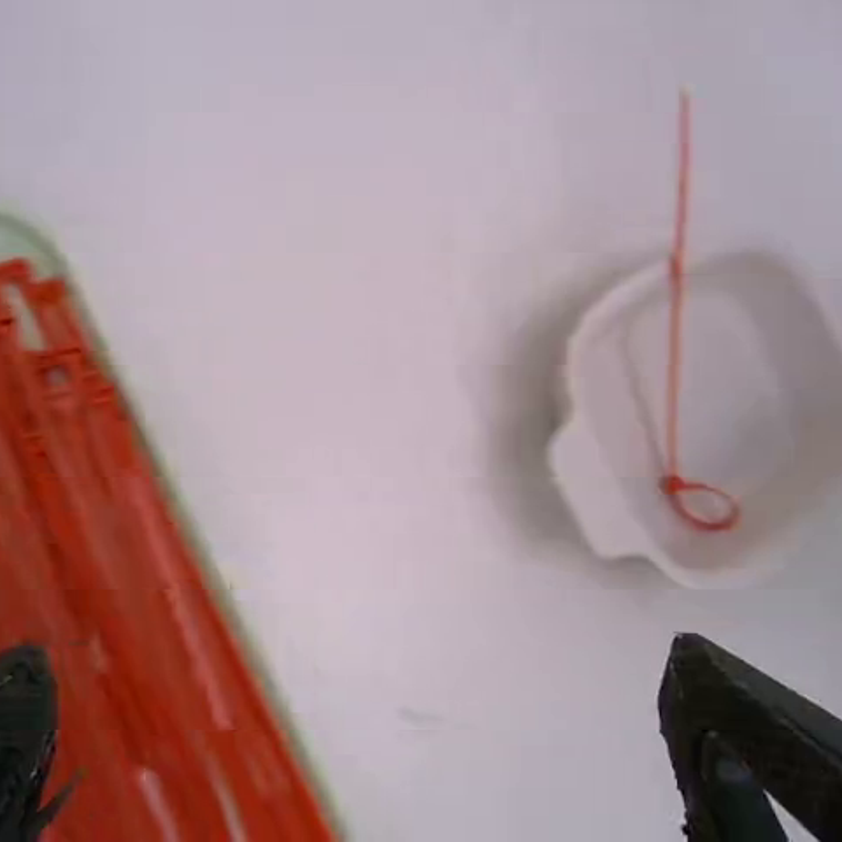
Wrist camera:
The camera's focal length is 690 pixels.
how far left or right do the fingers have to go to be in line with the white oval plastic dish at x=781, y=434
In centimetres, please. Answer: Right: 24.2 centimetres.
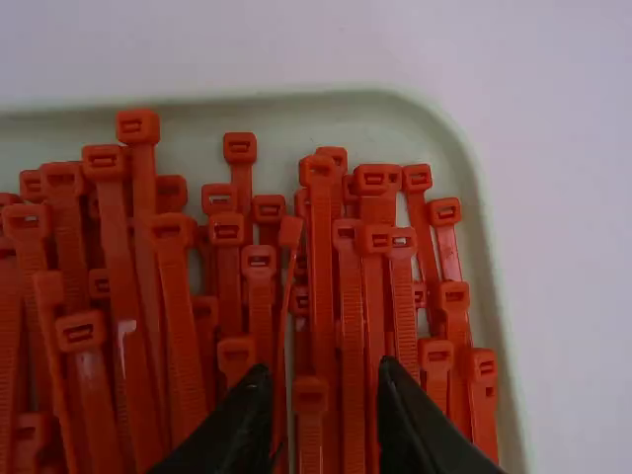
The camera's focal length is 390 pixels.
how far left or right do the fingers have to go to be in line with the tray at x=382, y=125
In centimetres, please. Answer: Right: 1.8 centimetres.
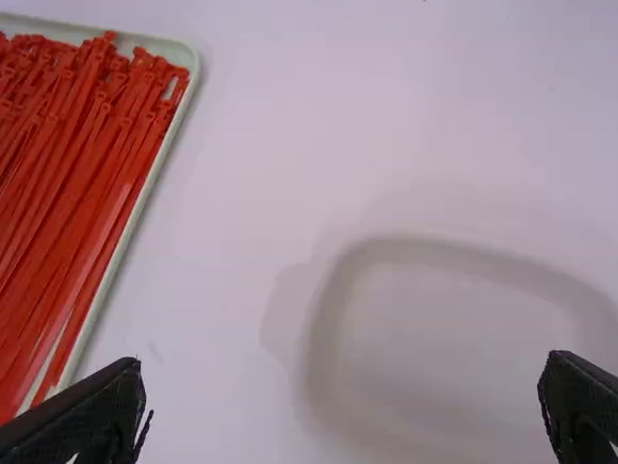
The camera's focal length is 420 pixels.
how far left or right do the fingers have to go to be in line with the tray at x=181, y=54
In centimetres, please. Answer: Left: 14.6 centimetres.
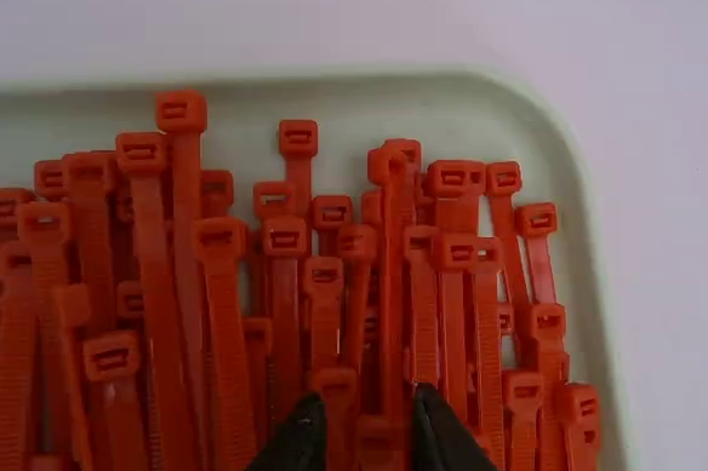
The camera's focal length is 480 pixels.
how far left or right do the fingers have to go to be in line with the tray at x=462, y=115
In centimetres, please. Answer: Right: 2.4 centimetres.
